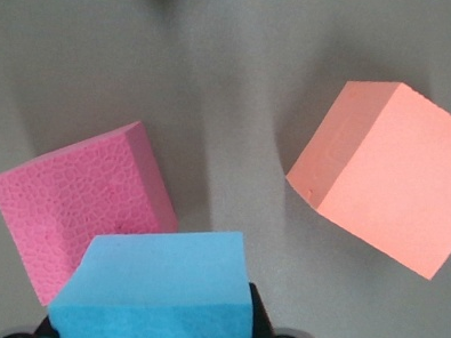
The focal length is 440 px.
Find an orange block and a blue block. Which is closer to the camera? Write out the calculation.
Orange block: at (391, 168), depth ≈ 17.9 cm
Blue block: at (153, 314), depth ≈ 11.9 cm
Compare the depths: 11.9 < 17.9
Answer: blue block
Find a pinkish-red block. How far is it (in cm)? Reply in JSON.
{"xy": [94, 187], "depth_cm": 18.0}
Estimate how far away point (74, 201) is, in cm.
18.1
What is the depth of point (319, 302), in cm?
25.2
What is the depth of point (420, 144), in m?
0.177
